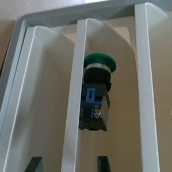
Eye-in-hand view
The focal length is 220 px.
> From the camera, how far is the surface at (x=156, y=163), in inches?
6.4 in.
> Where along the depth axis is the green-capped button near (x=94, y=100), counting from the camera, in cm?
21.4 cm.
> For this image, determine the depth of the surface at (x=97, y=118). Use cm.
20.8 cm.
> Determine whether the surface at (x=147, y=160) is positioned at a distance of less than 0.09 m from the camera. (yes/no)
No.
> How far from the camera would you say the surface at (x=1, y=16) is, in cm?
24.7 cm.
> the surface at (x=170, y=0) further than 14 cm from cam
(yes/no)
Yes.
